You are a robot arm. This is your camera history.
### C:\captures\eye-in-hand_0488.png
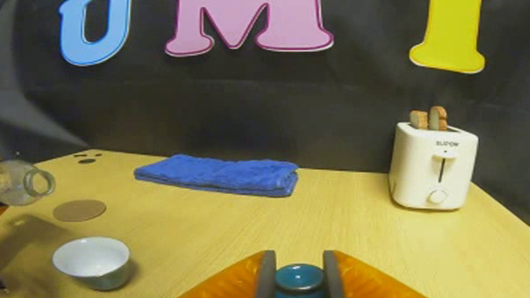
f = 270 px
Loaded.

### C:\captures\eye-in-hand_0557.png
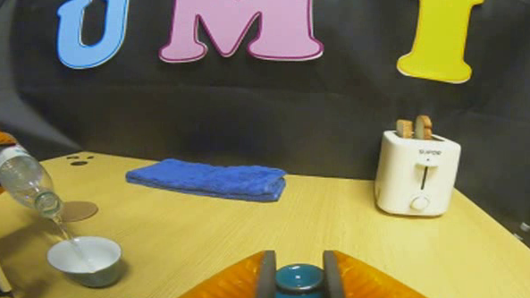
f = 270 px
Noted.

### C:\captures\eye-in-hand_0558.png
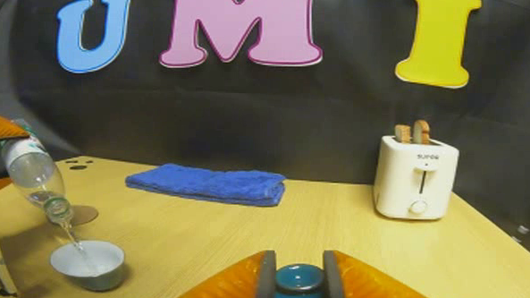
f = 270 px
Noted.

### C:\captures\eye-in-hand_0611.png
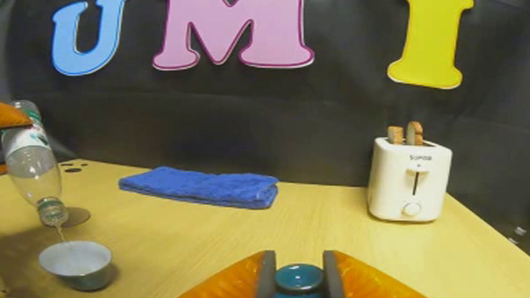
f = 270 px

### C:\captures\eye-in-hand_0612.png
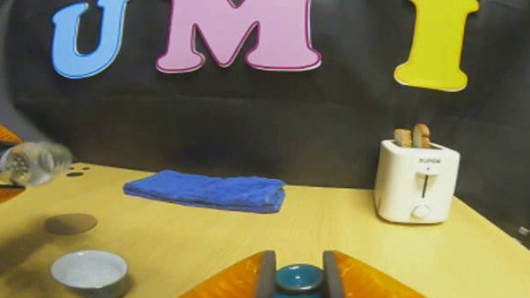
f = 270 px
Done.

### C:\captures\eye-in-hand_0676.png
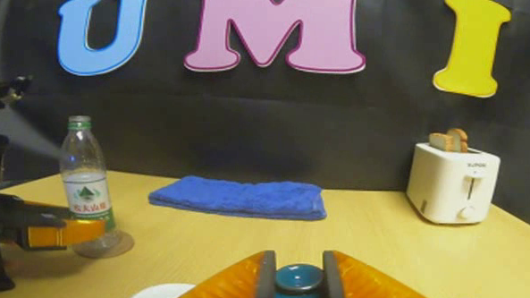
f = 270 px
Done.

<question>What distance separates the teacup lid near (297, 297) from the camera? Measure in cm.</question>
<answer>About 11 cm.</answer>
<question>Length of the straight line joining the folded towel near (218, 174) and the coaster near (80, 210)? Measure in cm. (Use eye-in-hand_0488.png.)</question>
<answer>roughly 30 cm</answer>
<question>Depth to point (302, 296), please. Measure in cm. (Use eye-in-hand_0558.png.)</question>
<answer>11 cm or so.</answer>
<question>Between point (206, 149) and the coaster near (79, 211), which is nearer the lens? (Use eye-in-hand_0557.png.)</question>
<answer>Going with the coaster near (79, 211).</answer>
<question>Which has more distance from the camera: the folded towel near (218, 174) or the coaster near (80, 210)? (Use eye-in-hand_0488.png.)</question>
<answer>That would be the folded towel.</answer>
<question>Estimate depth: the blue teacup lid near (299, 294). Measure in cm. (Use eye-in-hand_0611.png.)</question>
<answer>11 cm from the camera.</answer>
